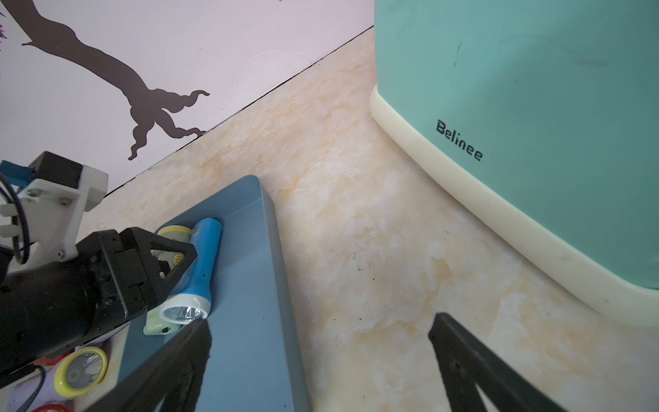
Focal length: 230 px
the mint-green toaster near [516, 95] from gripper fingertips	149 millimeters
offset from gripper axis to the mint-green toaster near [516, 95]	right by 103 millimeters; up by 79 millimeters
